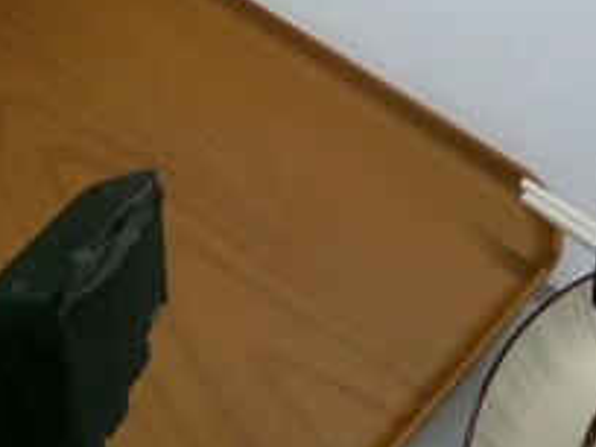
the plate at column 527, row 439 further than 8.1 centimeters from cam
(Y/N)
Y
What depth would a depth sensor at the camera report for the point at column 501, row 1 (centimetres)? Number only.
32.9
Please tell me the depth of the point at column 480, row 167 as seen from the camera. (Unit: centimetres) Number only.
26.3
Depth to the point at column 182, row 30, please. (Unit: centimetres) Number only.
33.3
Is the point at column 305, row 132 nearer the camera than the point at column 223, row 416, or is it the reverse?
point at column 223, row 416
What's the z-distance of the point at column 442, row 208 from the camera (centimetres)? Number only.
25.6
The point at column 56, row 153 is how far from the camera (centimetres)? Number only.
29.1
